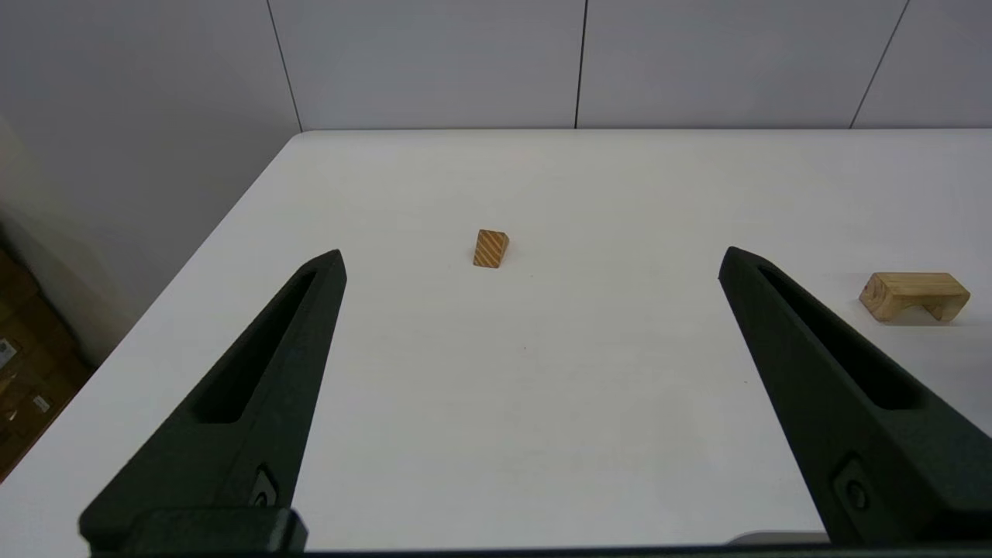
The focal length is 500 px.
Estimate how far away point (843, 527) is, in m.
0.08
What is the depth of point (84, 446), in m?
0.32
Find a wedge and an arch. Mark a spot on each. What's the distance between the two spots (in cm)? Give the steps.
Wedge: at (490, 248), depth ≈ 46.6 cm
Arch: at (914, 294), depth ≈ 38.5 cm
Offset in the image plane ≈ 33.5 cm
Depth offset = 46.6 - 38.5 = 8.1 cm
Distance = sqrt(offset in the image plane^2 + depth offset^2) = sqrt(33.5^2 + 8.1^2) = 34.5 cm
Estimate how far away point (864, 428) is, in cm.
7.5
